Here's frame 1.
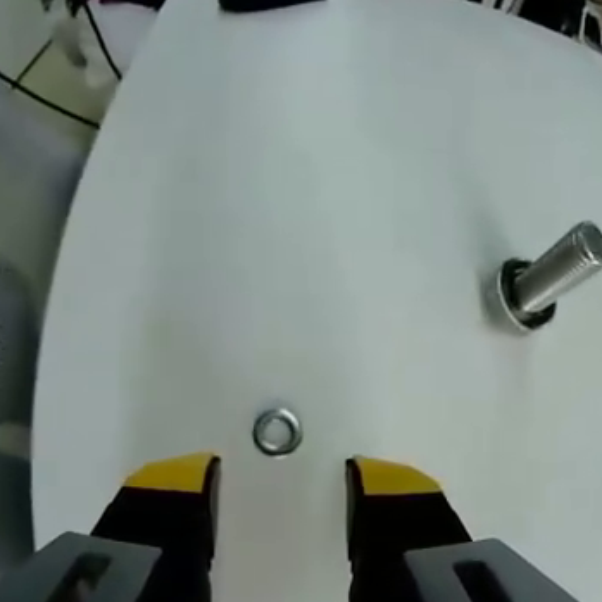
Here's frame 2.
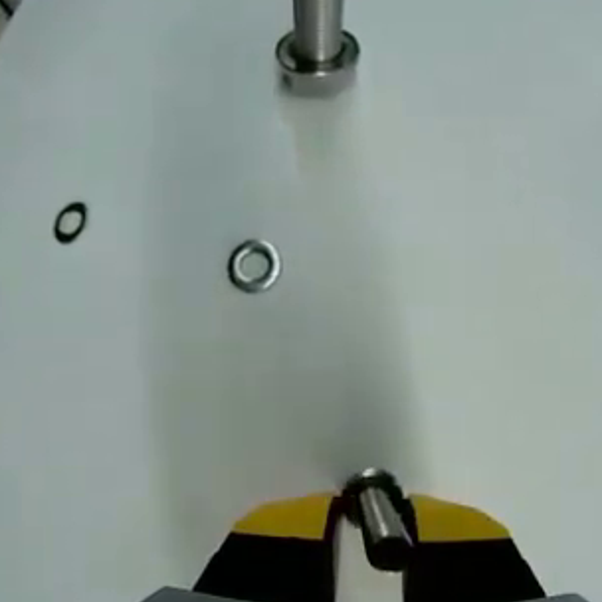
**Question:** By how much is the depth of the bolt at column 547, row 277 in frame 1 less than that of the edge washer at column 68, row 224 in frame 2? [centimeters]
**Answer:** 3.7 cm

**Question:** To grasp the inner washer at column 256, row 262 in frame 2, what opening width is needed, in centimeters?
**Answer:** 1.9 cm

